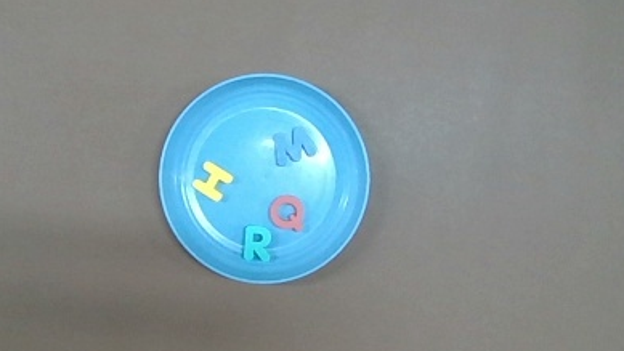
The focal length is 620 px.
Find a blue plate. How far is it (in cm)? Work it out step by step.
Position in the image: (265, 173)
Opposite edges: (159, 178), (369, 178)
Apparent span = 369 − 159 = 210 px
True span ≈ 19.8 cm
Distance = focal length × true span ÷ apparent span = 620 × 19.8 ÷ 210 = 58.5 cm
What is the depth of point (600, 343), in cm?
58.6
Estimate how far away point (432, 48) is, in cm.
59.6
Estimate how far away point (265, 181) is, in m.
0.601
